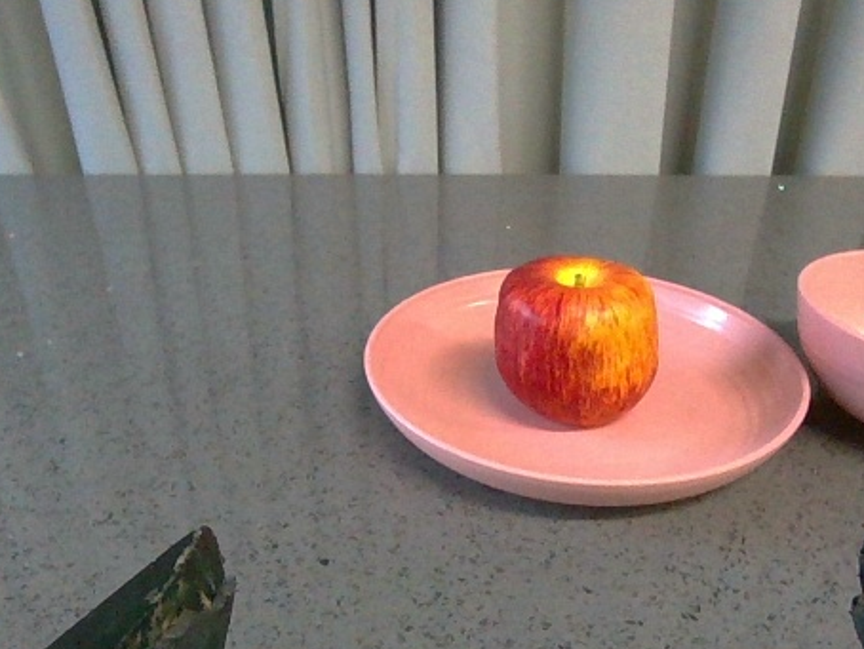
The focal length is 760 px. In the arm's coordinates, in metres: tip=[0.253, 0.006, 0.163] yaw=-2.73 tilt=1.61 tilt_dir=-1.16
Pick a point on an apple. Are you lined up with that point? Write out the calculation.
Apple: at (577, 328)
Going straight down, the gripper lands: below the image
Error right in the image ≈ 0.039 m
Error up in the image ≈ 0.192 m
Image right, in the arm's axes = (cos(yaw), sin(yaw)) = (cos(-2.73), sin(-2.73)) = (-0.916, -0.400)
Image up, in the arm's axes = (-sin(yaw), cos(yaw)) = (0.400, -0.916)
Move = error right · image right + error up · image up = 0.039 · (-0.916, -0.400) + 0.192 · (0.400, -0.916) = (0.041, -0.191) m
Goal = tip + move = (0.253, 0.006) + (0.041, -0.191) = (0.294, -0.185) m
Distance to move = √(0.041² + (-0.191)²) = 0.195 m
Lined up (within 0.02 m)? 0.195 ≥ 0.02, so no
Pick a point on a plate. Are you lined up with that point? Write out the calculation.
Plate: at (729, 396)
Going straight down, the gripper lands: below the image
Error right in the image ≈ 0.121 m
Error up in the image ≈ 0.229 m
Image right, in the arm's axes = (cos(yaw), sin(yaw)) = (cos(-2.73), sin(-2.73)) = (-0.916, -0.400)
Image up, in the arm's axes = (-sin(yaw), cos(yaw)) = (0.400, -0.916)
Move = error right · image right + error up · image up = 0.121 · (-0.916, -0.400) + 0.229 · (0.400, -0.916) = (-0.019, -0.258) m
Goal = tip + move = (0.253, 0.006) + (-0.019, -0.258) = (0.234, -0.252) m
Distance to move = √((-0.019)² + (-0.258)²) = 0.259 m
Lined up (within 0.02 m)? 0.259 ≥ 0.02, so no
